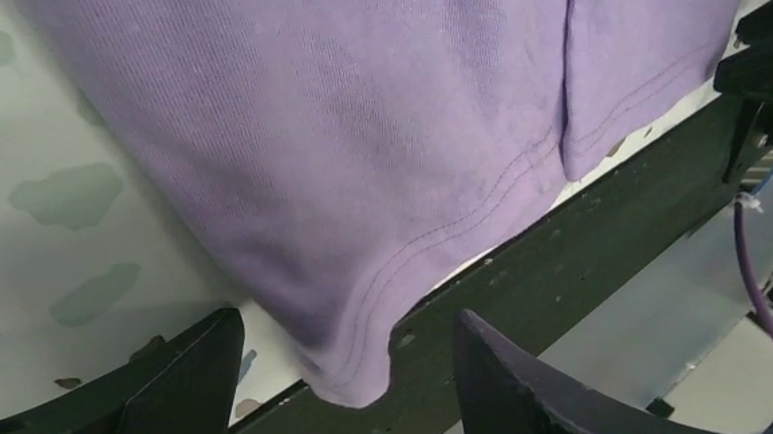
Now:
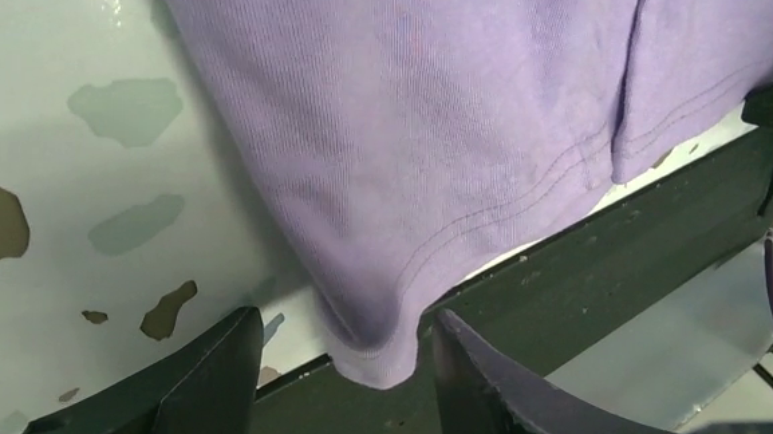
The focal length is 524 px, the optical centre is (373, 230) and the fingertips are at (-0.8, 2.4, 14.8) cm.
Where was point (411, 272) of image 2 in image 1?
[374, 295]
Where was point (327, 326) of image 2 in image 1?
[297, 358]
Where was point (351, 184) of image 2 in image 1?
[297, 230]
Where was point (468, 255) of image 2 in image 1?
[429, 269]
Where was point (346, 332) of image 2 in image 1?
[314, 363]
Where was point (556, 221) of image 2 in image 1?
[513, 226]
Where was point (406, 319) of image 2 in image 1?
[374, 339]
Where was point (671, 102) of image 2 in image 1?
[614, 98]
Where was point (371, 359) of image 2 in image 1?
[344, 382]
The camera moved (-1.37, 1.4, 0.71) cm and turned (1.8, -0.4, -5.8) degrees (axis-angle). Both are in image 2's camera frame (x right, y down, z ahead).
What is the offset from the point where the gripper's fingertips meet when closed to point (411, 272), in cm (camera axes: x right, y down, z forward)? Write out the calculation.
Same point in image 1: (374, 295)
Lens distortion: small
Corrected for the turn = (374, 295) rotated by (-1.8, 0.4, 5.8) degrees = (370, 312)
Parallax in x = 370 - 411 = -41 px
Pixels from centre = 370 - 373 = -3 px
Depth = (focal length * move right - pixels from centre * move ahead) / parallax = (524 * (-1.37) - (-3) * 0.71) / (-41) = (-717.88 - (-2.13)) / (-41) = -715.75 / (-41) = 17.5 cm
Right of the camera = (x - centre x) * depth / focal length = (411 - 373) * 17.5 / 524 = 1.3 cm
Down from the camera = (y - centre y) * depth / focal length = (272 - 230) * 17.5 / 524 = 1.4 cm
Offset = (right, down, depth) - fingertips = (1.3, 1.4, 17.5) - (-0.8, 2.4, 14.8) = (2.1, -1.0, 2.7) cm
Between the fingers? no
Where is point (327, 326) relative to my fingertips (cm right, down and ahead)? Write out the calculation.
Same point in image 1: (297, 358)
Lens distortion: small
Corrected for the turn = (297, 358) rotated by (-1.8, 0.4, 5.8) degrees = (287, 367)
Parallax in y = 367 - 326 = 41 px
Pixels from centre = 367 - 230 = 137 px
Depth = (focal length * move down - pixels from centre * move ahead) / parallax = (524 * 1.4 - 137 * 0.71) / 41 = (733.6 - 97.27) / 41 = 636.33 / 41 = 15.5 cm
Right of the camera = (x - centre x) * depth / focal length = (327 - 373) * 15.5 / 524 = -1.4 cm
Down from the camera = (y - centre y) * depth / focal length = (326 - 230) * 15.5 / 524 = 2.8 cm
Offset = (right, down, depth) - fingertips = (-1.4, 2.8, 15.5) - (-0.8, 2.4, 14.8) = (-0.6, 0.4, 0.7) cm
Between the fingers? yes
